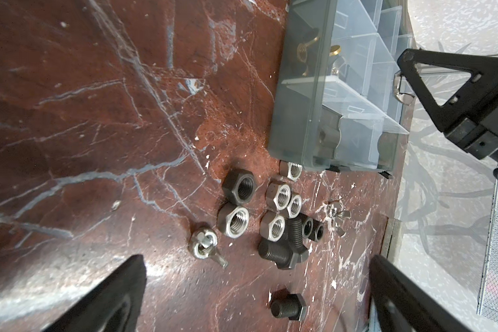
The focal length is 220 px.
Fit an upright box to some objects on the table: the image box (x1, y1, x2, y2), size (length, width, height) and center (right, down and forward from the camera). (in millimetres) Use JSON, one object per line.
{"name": "silver hex nut", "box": [189, 227, 218, 259], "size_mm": [26, 20, 20], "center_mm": [-32, 50, 161]}

